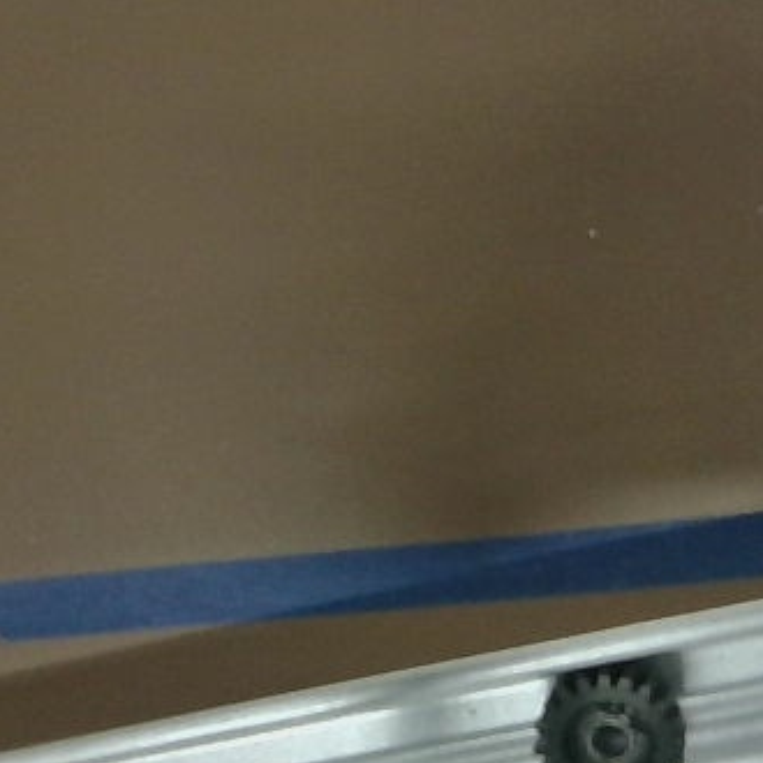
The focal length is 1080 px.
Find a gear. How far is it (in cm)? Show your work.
Pixel: (613, 731)
Edges: (537, 744), (683, 744)
Size in the image = 683 − 537 = 146 px
Real size ≈ 2.1 cm
Distance from the camera = focal length × real size / size in the image = 1080 × 2.1 / 146 = 15.5 cm
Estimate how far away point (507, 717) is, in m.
0.163
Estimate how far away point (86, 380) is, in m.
0.165
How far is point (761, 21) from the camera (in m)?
0.146
